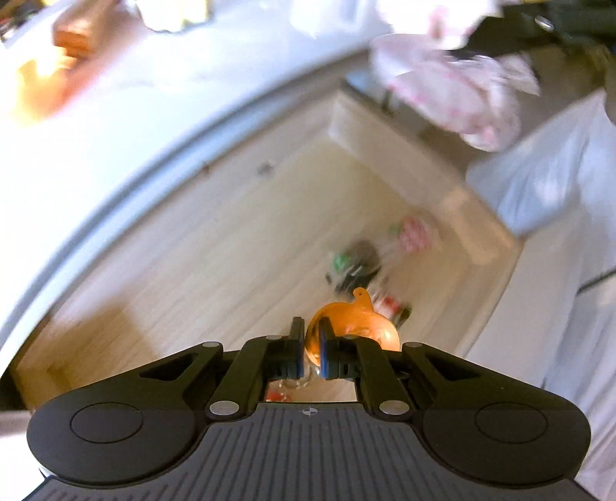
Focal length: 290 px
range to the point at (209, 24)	12.8 cm.
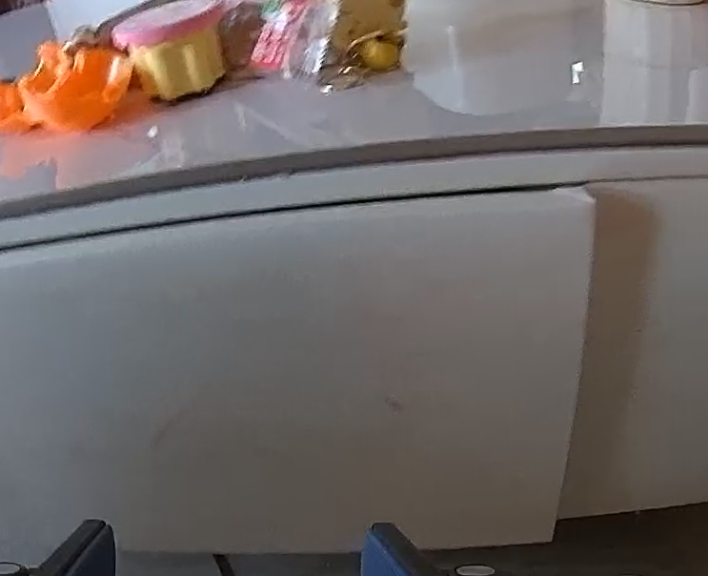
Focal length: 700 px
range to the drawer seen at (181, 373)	33.0 cm.
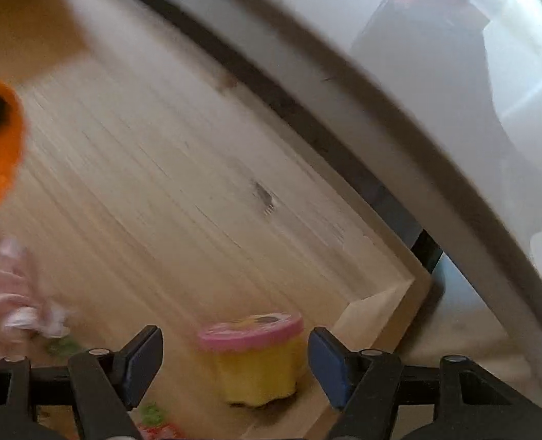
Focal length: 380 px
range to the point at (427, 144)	8.9 cm.
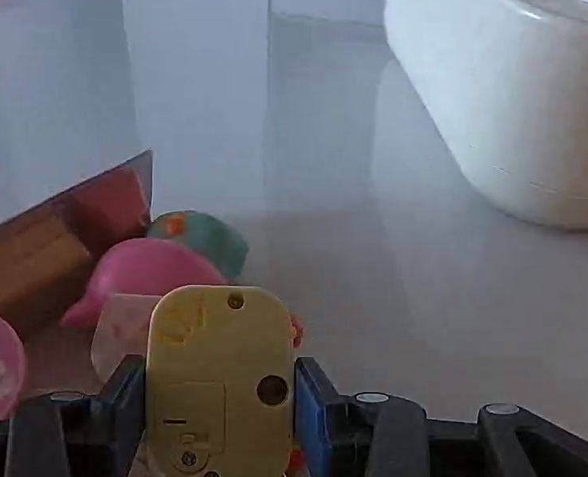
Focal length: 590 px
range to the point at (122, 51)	41.2 cm.
